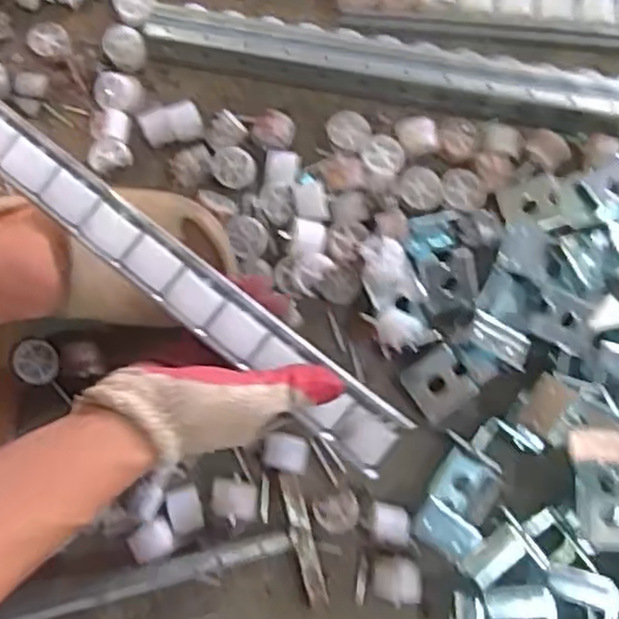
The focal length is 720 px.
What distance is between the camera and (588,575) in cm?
58.2

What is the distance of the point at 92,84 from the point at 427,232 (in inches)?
13.27

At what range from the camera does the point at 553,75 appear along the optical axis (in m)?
0.648

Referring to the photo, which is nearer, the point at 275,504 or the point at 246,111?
the point at 275,504

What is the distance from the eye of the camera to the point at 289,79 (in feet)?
2.154

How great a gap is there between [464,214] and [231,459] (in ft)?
0.950

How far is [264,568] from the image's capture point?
1.966ft

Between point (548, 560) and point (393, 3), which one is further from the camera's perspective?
point (393, 3)

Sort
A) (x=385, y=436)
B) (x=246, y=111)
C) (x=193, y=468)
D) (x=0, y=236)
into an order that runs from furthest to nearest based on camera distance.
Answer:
(x=246, y=111) > (x=193, y=468) > (x=0, y=236) > (x=385, y=436)

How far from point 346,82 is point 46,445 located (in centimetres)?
42.1

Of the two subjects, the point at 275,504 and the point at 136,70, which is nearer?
the point at 275,504

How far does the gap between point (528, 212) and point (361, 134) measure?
0.530 ft

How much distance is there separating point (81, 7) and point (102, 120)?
0.458 feet

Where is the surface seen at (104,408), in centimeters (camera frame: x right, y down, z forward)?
(-12.1, 5.8, 42.1)

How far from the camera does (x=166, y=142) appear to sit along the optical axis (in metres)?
0.646

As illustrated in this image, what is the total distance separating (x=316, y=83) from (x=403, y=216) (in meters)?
0.150

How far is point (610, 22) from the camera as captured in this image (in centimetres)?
67.0

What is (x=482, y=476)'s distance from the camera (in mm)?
637

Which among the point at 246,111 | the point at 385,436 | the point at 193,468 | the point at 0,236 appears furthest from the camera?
the point at 246,111

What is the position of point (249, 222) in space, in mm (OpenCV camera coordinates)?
(-53, -76, 621)

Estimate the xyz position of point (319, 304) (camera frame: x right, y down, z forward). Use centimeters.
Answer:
(0.8, -0.5, 62.8)

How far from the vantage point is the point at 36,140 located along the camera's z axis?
472 millimetres

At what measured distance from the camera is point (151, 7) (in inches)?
25.55
